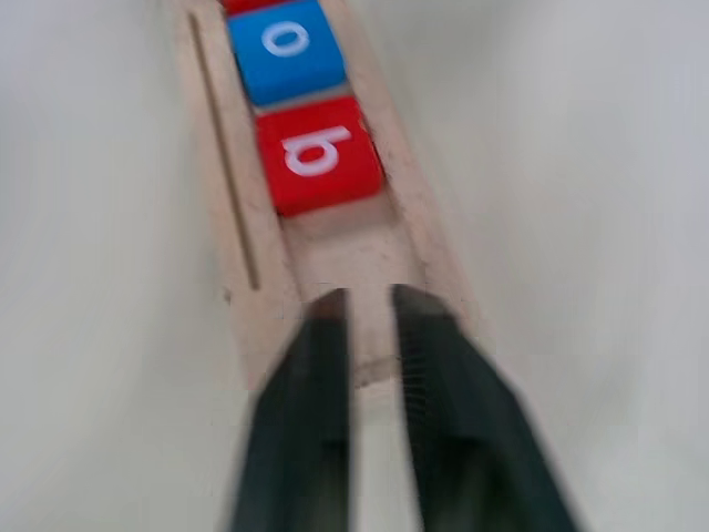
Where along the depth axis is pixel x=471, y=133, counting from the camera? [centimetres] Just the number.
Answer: 13.9
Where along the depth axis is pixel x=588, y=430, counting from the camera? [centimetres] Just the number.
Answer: 10.9
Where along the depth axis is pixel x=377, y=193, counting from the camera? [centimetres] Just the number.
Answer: 12.8
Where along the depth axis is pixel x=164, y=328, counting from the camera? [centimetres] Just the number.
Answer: 12.7
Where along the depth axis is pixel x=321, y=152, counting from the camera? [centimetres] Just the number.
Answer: 12.6
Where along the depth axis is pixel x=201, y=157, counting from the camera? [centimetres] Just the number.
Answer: 13.1
